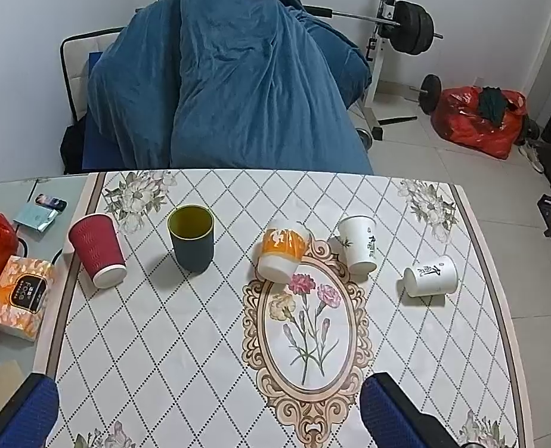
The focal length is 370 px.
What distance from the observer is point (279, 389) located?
0.504m

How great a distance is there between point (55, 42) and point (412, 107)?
2.295m

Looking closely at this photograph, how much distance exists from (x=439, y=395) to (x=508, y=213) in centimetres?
183.0

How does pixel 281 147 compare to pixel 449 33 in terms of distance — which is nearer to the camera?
pixel 281 147

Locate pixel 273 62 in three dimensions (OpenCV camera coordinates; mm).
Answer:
(9, -417, 888)

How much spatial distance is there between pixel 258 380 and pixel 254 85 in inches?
26.88

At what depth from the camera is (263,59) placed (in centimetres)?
87.8

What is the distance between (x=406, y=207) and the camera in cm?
77.1

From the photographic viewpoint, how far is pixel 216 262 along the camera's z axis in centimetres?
62.9

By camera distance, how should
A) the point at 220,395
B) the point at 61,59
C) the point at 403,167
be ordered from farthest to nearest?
the point at 403,167 > the point at 61,59 > the point at 220,395

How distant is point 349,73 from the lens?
1.166 meters

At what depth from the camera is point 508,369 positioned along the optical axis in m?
0.559

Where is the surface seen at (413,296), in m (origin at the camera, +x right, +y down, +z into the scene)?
(0.250, 0.120, 0.614)

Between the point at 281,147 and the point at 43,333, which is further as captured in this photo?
the point at 281,147

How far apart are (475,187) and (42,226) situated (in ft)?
7.178

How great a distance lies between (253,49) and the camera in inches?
34.34

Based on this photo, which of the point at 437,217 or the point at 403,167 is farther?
the point at 403,167

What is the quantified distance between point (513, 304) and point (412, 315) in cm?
130.9

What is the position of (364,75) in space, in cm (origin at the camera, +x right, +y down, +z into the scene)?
(33.0, -52.9, 121.3)

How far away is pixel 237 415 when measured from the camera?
1.546ft

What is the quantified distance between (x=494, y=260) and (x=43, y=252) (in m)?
1.906

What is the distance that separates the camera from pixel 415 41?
1748 millimetres

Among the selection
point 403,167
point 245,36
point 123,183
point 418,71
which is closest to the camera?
point 123,183
